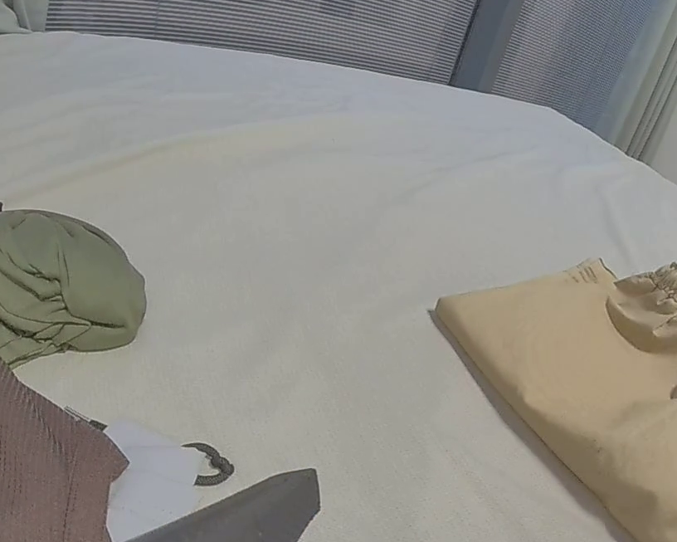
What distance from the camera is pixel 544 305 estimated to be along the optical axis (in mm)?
317

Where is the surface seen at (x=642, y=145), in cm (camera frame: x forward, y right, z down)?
(161.5, 138.2, -61.2)

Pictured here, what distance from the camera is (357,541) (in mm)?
196

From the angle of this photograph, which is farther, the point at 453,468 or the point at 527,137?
the point at 527,137

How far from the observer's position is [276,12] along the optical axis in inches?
45.43

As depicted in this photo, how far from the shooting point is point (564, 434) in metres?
0.233

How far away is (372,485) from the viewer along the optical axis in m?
0.221

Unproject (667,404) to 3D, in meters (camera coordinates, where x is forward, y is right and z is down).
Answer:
(0.219, 0.208, 0.094)

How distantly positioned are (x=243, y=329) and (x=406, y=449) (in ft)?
0.438

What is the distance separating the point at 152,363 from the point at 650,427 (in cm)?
30.7

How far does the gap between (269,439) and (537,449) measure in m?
0.163

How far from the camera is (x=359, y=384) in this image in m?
0.277

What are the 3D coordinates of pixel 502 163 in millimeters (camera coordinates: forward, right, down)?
(690, 272, -187)

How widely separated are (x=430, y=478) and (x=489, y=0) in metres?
1.519

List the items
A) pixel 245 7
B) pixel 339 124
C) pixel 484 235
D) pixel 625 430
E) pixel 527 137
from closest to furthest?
pixel 625 430 → pixel 484 235 → pixel 339 124 → pixel 527 137 → pixel 245 7

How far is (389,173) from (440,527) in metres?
0.436

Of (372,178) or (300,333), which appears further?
(372,178)

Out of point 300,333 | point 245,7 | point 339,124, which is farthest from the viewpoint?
point 245,7

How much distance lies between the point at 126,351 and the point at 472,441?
0.723ft

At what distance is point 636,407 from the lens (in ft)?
0.768

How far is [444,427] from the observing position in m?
0.254

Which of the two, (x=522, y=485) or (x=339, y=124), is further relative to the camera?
(x=339, y=124)

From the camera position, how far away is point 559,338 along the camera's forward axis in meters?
0.293
